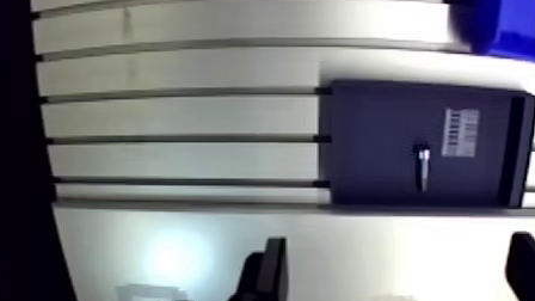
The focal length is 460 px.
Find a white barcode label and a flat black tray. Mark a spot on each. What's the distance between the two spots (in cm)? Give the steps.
White barcode label: at (459, 131), depth ≈ 45.8 cm
Flat black tray: at (370, 143), depth ≈ 46.6 cm
Offset in the image plane ≈ 9.3 cm
Depth offset = 46.6 - 45.8 = 0.8 cm
Straight-line distance = √(offset in the image plane² + depth offset²) = √(9.3² + 0.8²) = 9.3 cm
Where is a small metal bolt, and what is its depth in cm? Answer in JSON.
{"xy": [420, 165], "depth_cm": 46.5}
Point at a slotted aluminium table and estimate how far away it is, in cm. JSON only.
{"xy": [173, 108], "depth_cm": 45.9}
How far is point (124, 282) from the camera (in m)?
0.53
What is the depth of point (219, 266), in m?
0.52
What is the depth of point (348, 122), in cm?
45.7
